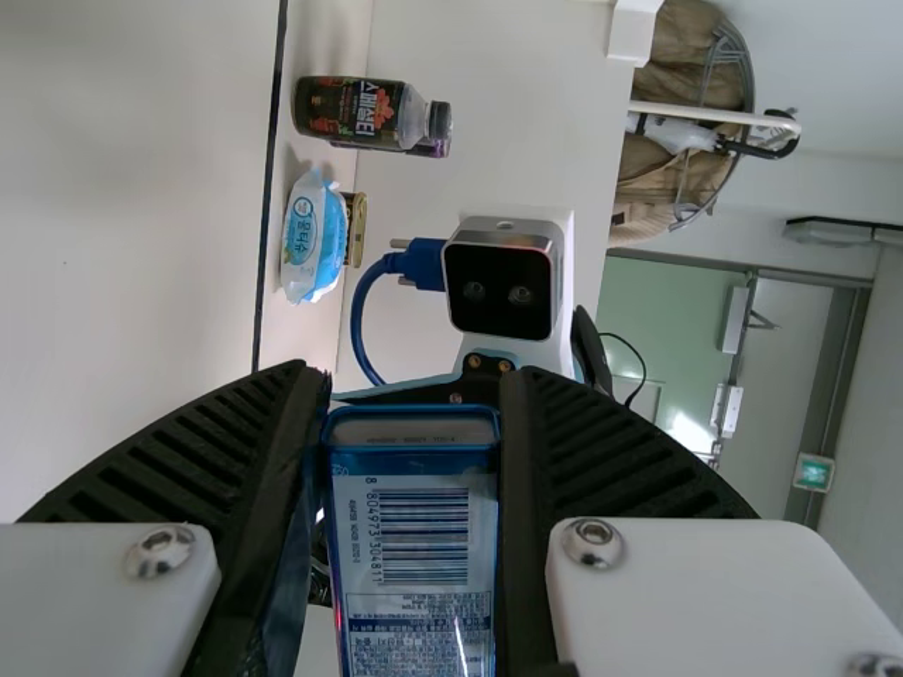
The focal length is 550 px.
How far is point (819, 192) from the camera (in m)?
2.321
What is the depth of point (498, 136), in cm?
81.0
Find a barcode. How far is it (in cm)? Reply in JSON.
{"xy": [425, 522], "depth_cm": 10.8}
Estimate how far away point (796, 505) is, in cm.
272.7
